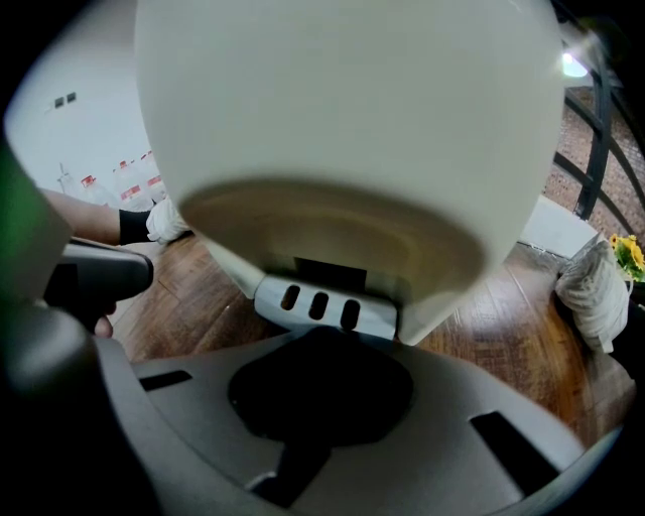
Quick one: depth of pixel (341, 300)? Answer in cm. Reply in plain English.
Pixel (341, 300) sits 10.4 centimeters from the camera.
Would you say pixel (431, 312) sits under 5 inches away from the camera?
yes
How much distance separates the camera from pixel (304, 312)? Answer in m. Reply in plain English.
Looking through the camera, pixel (304, 312) is about 0.105 meters away.
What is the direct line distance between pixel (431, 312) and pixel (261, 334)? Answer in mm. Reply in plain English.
From pixel (431, 312) to pixel (261, 334) it is 119 millimeters.
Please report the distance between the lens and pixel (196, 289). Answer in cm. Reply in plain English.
From the viewpoint of this photo, pixel (196, 289) is 14.8 centimeters away.
